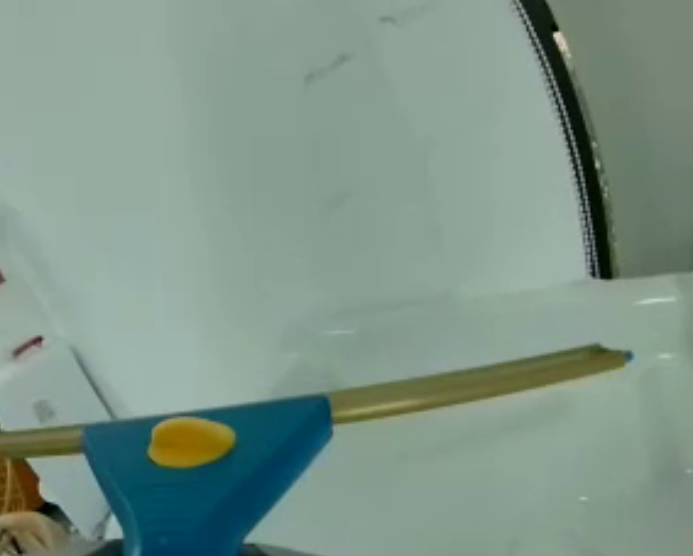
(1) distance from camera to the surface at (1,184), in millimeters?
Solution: 637 millimeters
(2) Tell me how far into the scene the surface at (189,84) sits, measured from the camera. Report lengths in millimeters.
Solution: 334 millimeters
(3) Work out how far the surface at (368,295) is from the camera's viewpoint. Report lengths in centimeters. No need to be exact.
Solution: 34 centimeters
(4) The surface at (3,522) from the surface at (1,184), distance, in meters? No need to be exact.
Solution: 0.77 meters
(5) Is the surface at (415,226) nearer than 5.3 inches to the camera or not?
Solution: no
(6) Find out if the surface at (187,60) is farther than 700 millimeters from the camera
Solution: no
